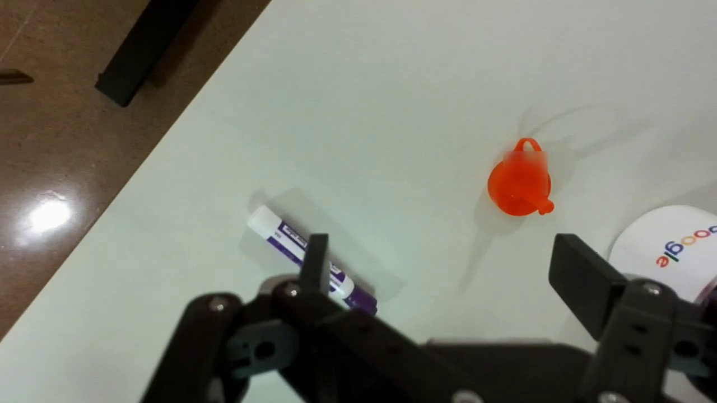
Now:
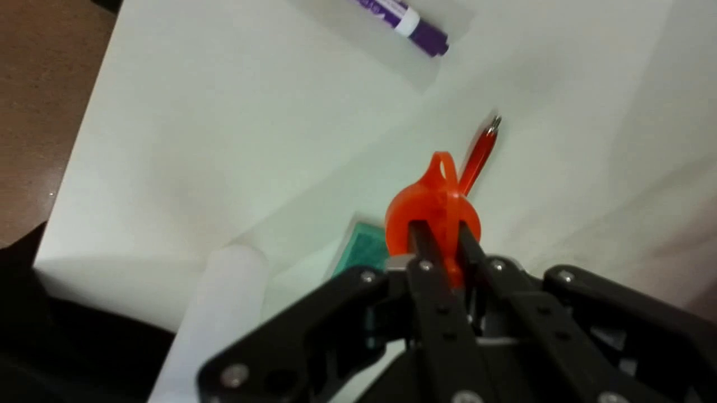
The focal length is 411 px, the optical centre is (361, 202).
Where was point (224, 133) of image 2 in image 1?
[153, 344]
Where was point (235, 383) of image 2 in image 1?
on the gripper
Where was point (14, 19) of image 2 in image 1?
[11, 85]
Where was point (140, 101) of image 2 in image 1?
[78, 308]
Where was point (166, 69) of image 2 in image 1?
[110, 287]
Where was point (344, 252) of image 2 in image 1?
out of view
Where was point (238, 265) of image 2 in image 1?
out of view
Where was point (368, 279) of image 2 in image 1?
on the gripper
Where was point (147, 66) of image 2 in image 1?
[92, 283]
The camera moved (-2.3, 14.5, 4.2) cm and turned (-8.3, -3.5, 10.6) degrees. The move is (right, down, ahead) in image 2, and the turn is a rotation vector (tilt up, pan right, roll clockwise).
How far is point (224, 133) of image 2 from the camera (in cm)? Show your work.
Match in image 1: (153, 344)
Lens distortion: small
Corrected for the turn = (153, 344) rotated by (8.3, 3.5, -10.6) degrees = (214, 308)
Shift in y = 308 - 133 = 175 px
Pixels from centre = 308 - 202 = 106 px
Depth = (focal length × move down - pixels from centre × move ahead) / shift = (411 × 14.5 - 106 × 4.2) / 175 = (5959.5 - 445.2) / 175 = 5514.3 / 175 = 31.5 cm
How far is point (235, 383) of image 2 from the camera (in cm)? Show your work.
Match in image 1: it moves with the camera, so can't triangulate
Estimated depth ≈ 8.2 cm
